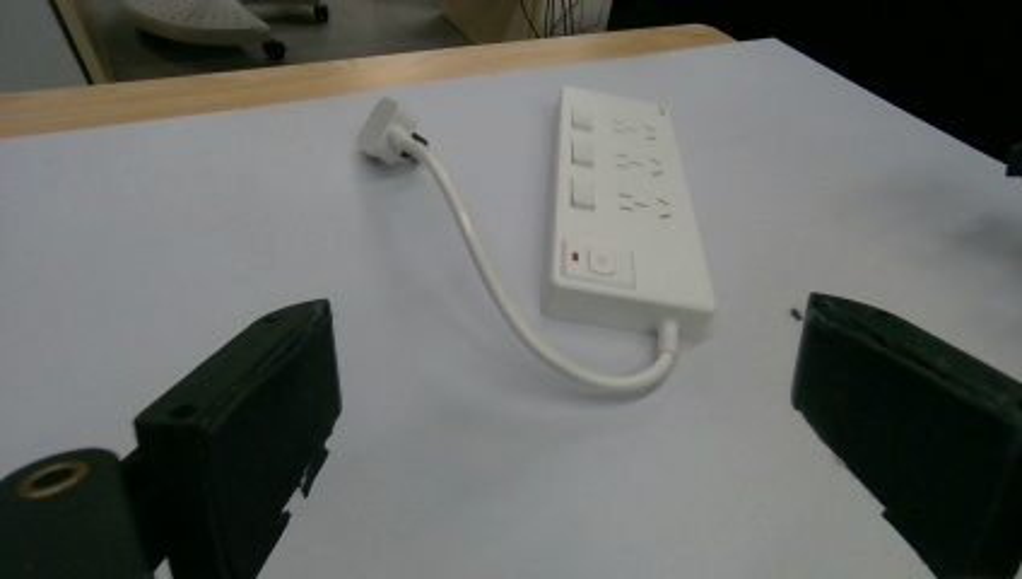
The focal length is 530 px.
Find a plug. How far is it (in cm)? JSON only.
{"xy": [391, 121], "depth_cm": 31.2}
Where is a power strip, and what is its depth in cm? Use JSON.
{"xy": [625, 283], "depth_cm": 26.3}
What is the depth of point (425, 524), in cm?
19.5
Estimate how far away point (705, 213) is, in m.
0.359
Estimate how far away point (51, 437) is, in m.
0.196
